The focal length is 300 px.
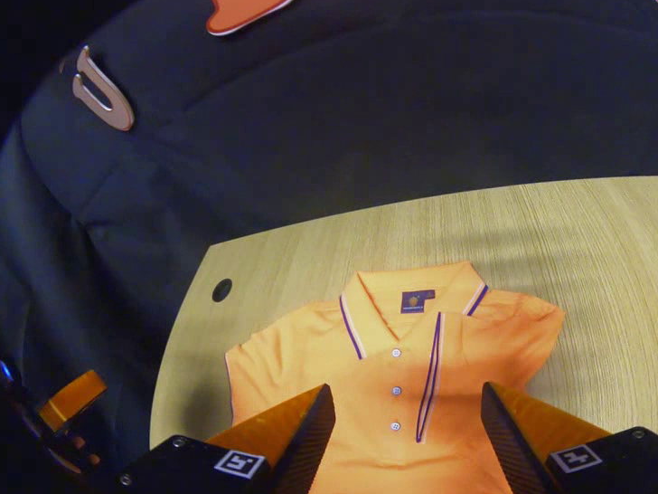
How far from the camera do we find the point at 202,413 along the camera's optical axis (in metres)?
0.375

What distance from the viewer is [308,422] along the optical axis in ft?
0.341

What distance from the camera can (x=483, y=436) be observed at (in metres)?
0.187

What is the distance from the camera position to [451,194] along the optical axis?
420mm

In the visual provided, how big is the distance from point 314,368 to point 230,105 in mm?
408

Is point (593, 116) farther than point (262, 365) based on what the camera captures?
No

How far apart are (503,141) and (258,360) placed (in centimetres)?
47.5

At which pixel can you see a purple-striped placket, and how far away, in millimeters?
[429,381], 253 millimeters

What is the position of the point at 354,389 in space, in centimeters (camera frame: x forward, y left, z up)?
(28.8, -2.1, -18.0)

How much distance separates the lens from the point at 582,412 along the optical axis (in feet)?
0.481

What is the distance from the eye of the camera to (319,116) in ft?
1.110

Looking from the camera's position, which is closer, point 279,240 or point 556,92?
point 556,92

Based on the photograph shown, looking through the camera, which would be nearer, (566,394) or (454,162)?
(566,394)

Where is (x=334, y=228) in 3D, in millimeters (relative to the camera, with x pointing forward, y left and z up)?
(498, -9, 36)

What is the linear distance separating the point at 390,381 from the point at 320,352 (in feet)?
0.334

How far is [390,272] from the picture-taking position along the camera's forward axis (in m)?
0.369

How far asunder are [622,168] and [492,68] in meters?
0.269

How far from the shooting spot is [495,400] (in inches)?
4.03
